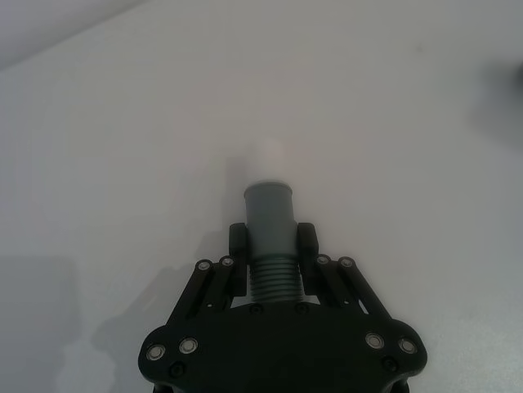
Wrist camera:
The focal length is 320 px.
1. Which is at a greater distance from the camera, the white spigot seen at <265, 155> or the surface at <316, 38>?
the surface at <316, 38>
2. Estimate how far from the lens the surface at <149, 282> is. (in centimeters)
17.2 cm
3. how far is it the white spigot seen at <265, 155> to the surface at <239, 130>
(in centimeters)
4.1 cm
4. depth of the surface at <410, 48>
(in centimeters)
23.8 cm
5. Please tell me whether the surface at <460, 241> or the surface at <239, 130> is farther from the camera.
the surface at <239, 130>
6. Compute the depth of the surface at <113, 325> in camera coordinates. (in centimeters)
16.3 cm
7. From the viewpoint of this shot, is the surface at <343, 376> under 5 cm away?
no
